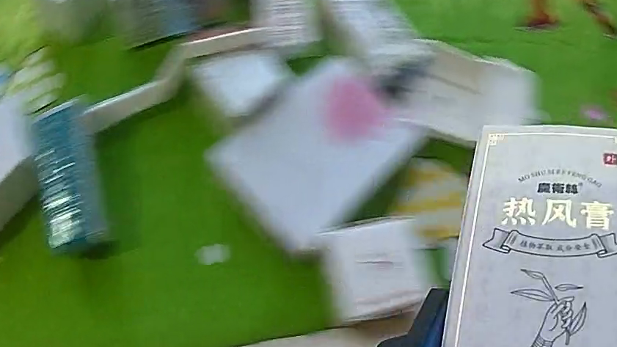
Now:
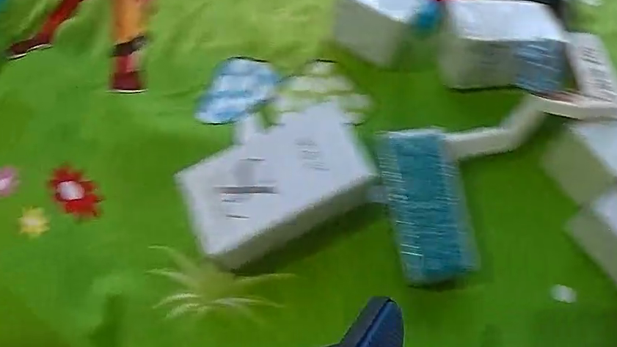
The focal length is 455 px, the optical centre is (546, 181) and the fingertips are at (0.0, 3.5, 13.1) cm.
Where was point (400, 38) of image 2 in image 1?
[85, 10]
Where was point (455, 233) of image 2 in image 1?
[80, 203]
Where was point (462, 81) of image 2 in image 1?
[136, 38]
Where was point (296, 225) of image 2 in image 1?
out of view
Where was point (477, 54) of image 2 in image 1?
[141, 8]
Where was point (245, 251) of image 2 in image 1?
out of view
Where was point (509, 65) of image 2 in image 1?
[164, 12]
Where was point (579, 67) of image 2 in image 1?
out of view
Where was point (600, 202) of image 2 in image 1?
[221, 147]
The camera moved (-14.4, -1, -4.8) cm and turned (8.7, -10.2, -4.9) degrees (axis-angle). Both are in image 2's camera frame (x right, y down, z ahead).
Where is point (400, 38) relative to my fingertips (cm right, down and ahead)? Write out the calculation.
Same point in image 1: (85, 10)
Lens distortion: too large to triangulate
Estimated depth ≈ 24.3 cm
Right of the camera ≈ -8.4 cm
Down from the camera ≈ -8.3 cm
Offset = (right, down, depth) − fingertips = (-8.4, -8.3, 24.3) − (0.0, 3.5, 13.1) = (-8.4, -11.8, 11.2) cm
Is that point where the fingertips would close? no
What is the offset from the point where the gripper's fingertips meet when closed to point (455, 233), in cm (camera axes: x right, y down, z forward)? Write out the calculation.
Same point in image 1: (80, 203)
Lens distortion: too large to triangulate
Estimated depth ≈ 20.1 cm
Right of the camera = (x − centre x) × depth ÷ focal length = (455 − 546) × 20.1 ÷ 455 = -4.0 cm
Down from the camera = (y − centre y) × depth ÷ focal length = (233 − 181) × 20.1 ÷ 455 = 2.3 cm
Offset = (right, down, depth) − fingertips = (-4.0, 2.3, 20.1) − (0.0, 3.5, 13.1) = (-4.0, -1.2, 7.0) cm
Is that point where the fingertips would close? no
